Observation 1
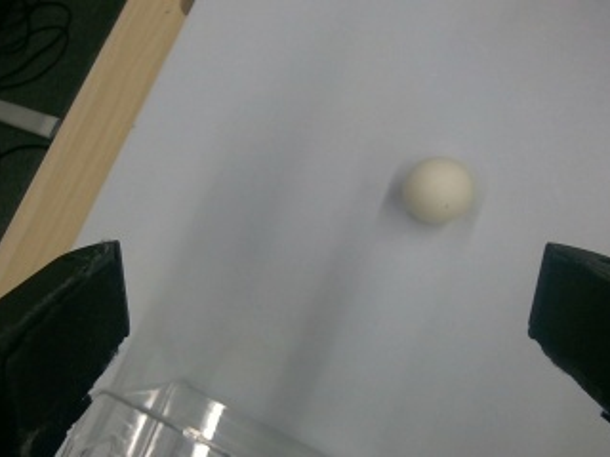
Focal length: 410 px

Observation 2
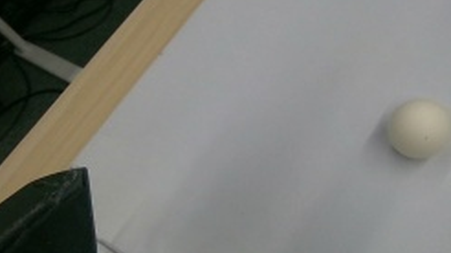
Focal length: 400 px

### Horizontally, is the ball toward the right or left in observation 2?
right

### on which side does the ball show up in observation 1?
right

